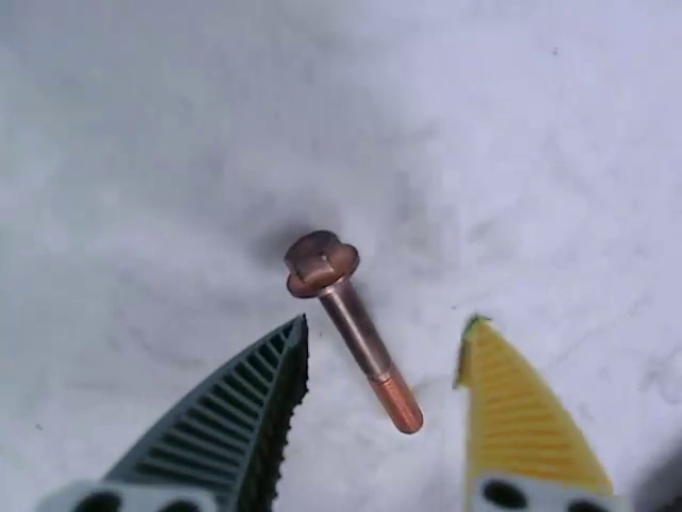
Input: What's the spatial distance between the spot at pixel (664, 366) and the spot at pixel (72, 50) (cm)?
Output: 18.2 centimetres.
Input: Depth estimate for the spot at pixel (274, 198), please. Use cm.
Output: 12.0 centimetres.
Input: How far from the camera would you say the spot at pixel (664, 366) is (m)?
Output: 0.149 metres.
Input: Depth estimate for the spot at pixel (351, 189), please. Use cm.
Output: 12.0 centimetres.
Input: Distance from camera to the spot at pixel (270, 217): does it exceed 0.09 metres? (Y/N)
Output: Y.
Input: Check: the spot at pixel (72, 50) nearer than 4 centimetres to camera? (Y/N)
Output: N.
